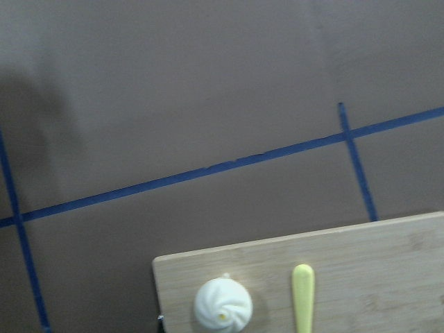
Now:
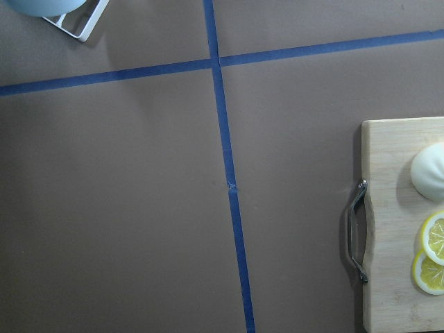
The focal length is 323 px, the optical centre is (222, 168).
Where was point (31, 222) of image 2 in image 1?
out of view
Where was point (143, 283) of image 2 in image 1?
out of view
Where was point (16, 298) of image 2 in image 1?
out of view
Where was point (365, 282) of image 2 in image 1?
out of view
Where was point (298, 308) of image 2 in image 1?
out of view
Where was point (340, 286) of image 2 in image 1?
out of view
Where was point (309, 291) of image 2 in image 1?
out of view
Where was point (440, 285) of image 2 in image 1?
out of view
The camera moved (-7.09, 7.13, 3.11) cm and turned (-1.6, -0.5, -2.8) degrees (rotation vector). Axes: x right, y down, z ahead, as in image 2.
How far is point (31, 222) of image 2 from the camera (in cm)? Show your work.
Match in image 1: out of view, so can't triangulate
Estimated depth ≈ 35.3 cm
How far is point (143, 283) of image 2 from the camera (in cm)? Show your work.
Match in image 1: out of view, so can't triangulate
Estimated depth ≈ 36.3 cm
